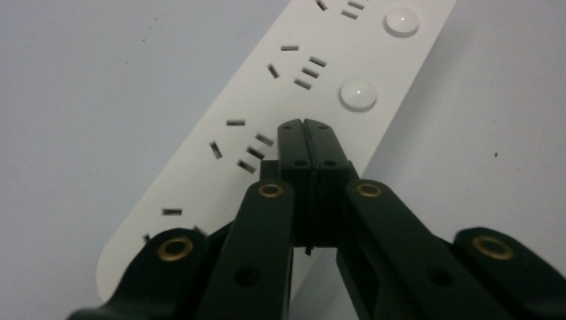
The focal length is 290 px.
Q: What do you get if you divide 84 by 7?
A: 84 divided by 7 is 12.
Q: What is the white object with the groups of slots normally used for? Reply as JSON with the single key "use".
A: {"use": "supplying power to several electrical devices from one outlet"}
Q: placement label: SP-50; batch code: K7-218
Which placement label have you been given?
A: The placement label is SP-50.
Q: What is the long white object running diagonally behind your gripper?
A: A power strip.
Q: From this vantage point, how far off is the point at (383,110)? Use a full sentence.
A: Relative to the camera, the point at (383,110) sits at a depth of 4.5 inches.
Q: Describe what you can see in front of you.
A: My dark gripper is in the foreground with its fingertips close together. Behind it, a white object with groups of dark slots and rounded buttons lies diagonally across a plain, pale surface. A few small dark specks are scattered on the surface.
